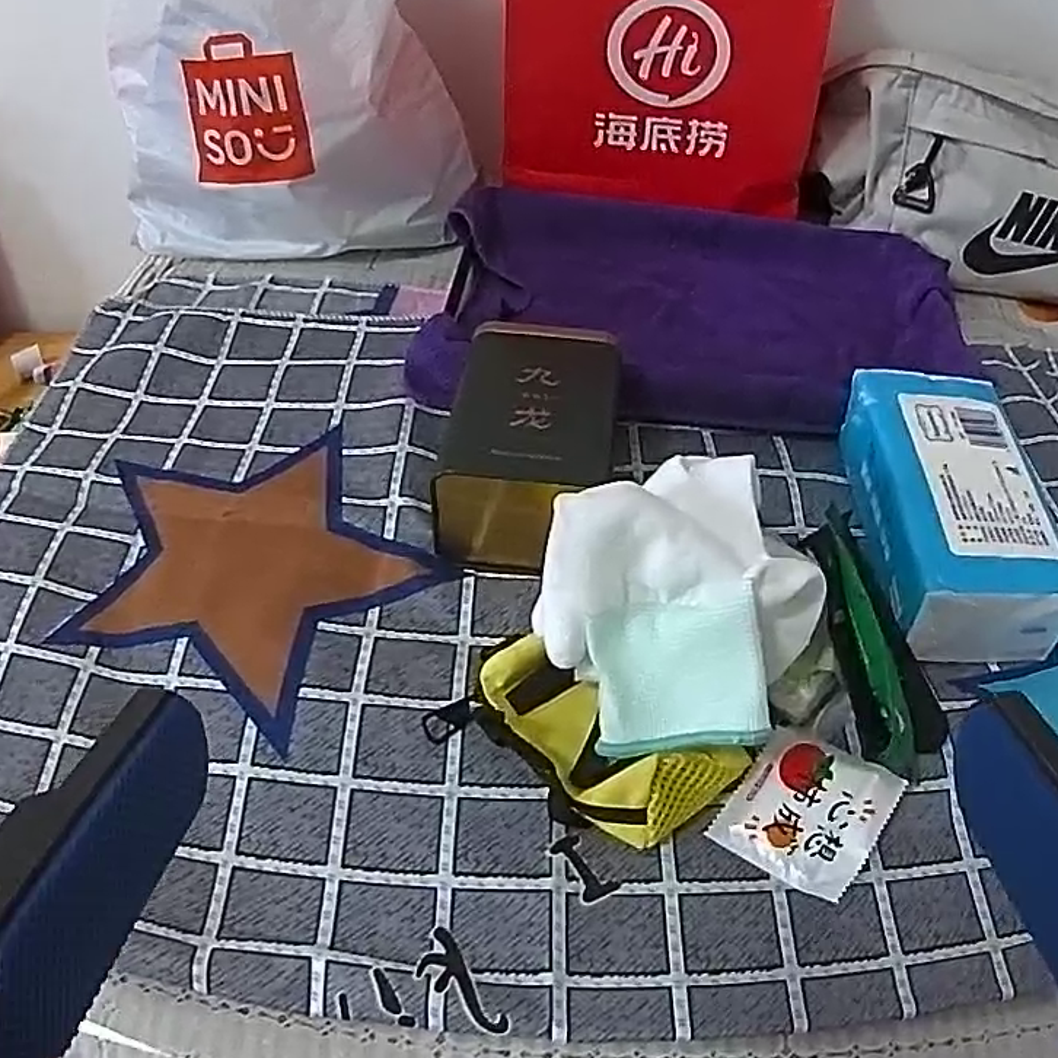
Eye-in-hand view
Prompt: Sliding the grey Nike pouch away from the small snack sachet at pixel 803,809? Push it left or right, as the camera sees it?
Response: right

Prompt: Of left or right, which half of the picture contains the blue tissue pack?
Response: right

Prompt: The blue tissue pack should sit in the middle of the final image. Trimming is not allowed, only adding canvas: which side, left or right?
Response: right

Prompt: If a pointer moved straight across the picture from right to left, would it pass the grey Nike pouch before the small snack sachet at pixel 803,809?
Response: yes

